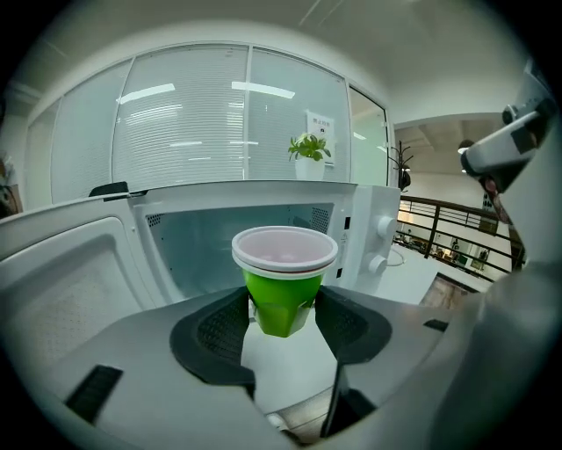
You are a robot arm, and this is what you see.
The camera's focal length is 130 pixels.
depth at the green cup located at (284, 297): 7.2 centimetres
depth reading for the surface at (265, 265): 6.5 centimetres
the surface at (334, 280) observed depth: 26.2 centimetres
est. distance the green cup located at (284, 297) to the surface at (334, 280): 23.6 centimetres
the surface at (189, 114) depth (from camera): 71.7 centimetres
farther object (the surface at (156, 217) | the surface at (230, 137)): the surface at (230, 137)
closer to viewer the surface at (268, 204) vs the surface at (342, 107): the surface at (268, 204)
